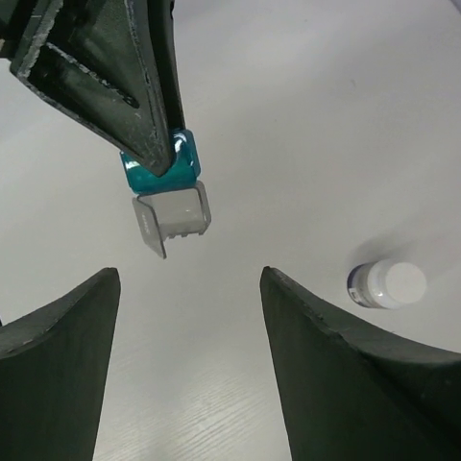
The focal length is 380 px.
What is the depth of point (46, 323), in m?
0.09
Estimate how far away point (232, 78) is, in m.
0.48
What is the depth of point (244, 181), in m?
0.46
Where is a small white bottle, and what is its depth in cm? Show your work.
Position in the image: (387, 283)
Endpoints: (386, 259), (386, 308)
Span in the image = 308 - 259 = 49 px
Real span ≈ 4.8 cm
Depth = focal length * real span / span in the image = 380 * 4.8 / 49 = 37.2 cm
